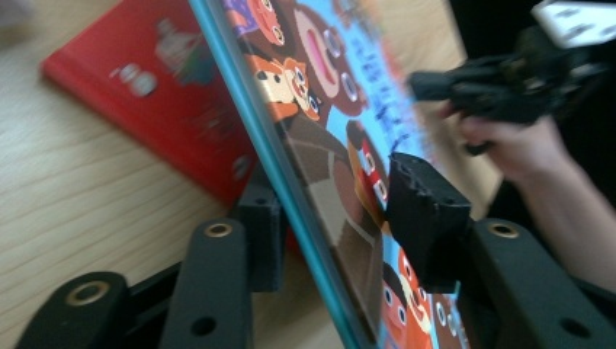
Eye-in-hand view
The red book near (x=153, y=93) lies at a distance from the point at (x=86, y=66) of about 25 mm.
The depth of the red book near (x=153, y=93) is 136 mm.
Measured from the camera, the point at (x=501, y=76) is 298 mm away.
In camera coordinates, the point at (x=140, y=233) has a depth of 133 mm.
